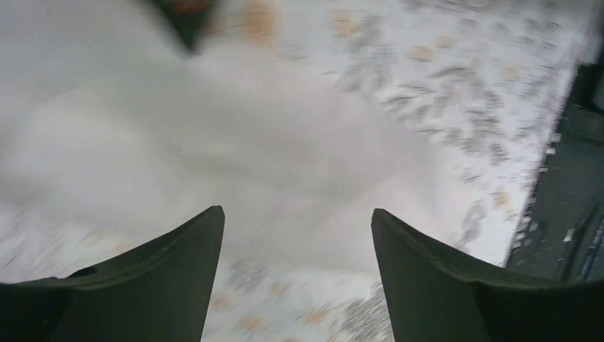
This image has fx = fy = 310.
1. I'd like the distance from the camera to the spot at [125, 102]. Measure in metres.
The spot at [125, 102] sits 0.255m from the camera.
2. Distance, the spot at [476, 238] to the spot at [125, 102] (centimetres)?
The estimated distance from the spot at [125, 102] to the spot at [476, 238] is 31.5cm.
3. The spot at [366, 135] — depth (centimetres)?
From the lens, the spot at [366, 135] is about 24.6cm away.
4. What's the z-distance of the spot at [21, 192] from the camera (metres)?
The spot at [21, 192] has a depth from the camera of 0.273m.
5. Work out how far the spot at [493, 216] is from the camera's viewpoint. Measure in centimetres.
Measured from the camera, the spot at [493, 216] is 24.8cm away.
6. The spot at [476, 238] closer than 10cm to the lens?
No.
